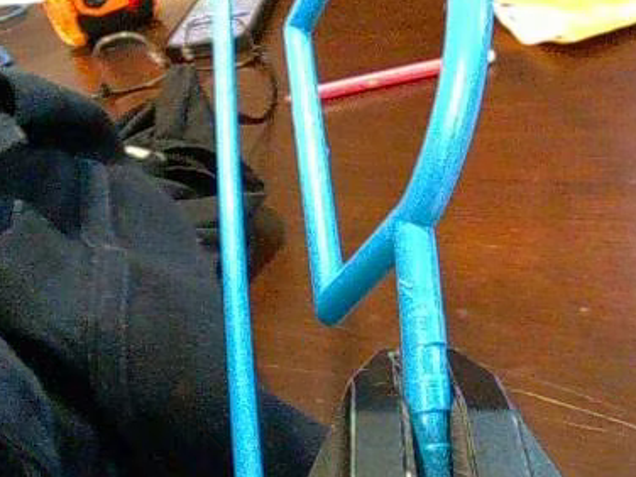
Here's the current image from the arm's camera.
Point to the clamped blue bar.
<423, 374>
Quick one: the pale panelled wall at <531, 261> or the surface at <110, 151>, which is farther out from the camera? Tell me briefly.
No pale panelled wall in view, so I can't say.
